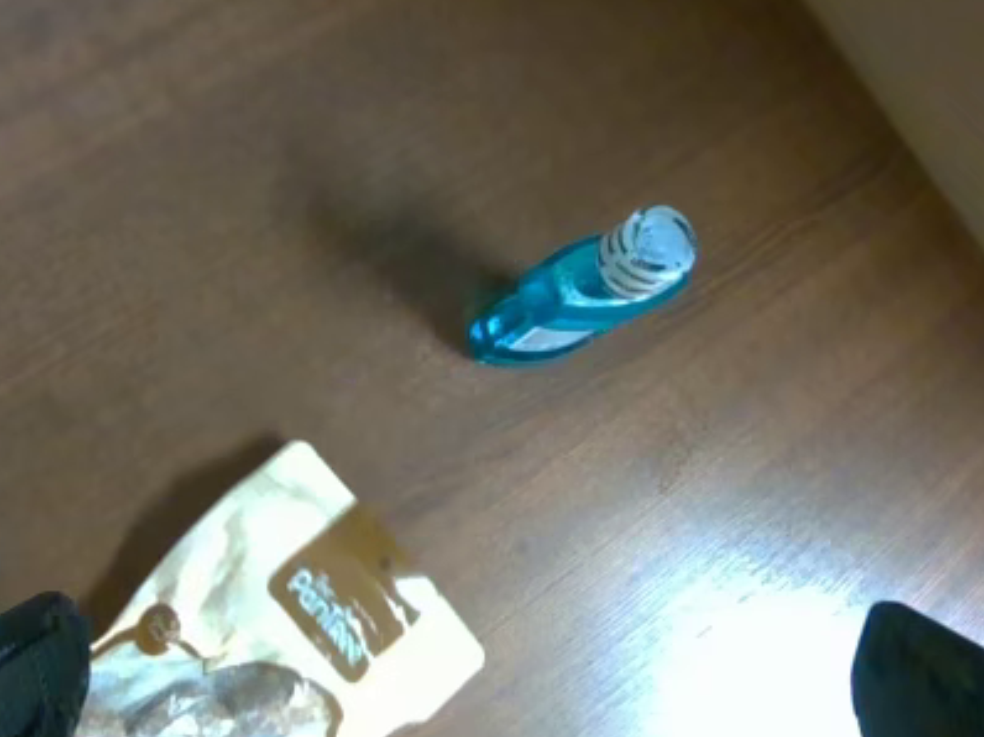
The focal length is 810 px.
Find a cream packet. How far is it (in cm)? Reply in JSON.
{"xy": [285, 646], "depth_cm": 38.5}
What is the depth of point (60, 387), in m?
0.418
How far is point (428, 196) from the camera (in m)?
0.487
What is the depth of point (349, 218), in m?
0.473
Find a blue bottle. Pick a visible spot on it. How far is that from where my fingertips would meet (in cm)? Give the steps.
Where the fingertips would meet: pixel (465, 641), depth ≈ 9.5 cm
Blue bottle: pixel (614, 273), depth ≈ 32.9 cm
Forward = object depth - fingertip depth = 32.9 - 9.5 = 23.4 cm
Right of the fingertips ≈ 6.0 cm
Down from the fingertips ≈ -6.5 cm
Straight-line distance = √(forward² + right² + down²) = √(23.4² + 6.0² + (-6.5)²) = 25.0 cm
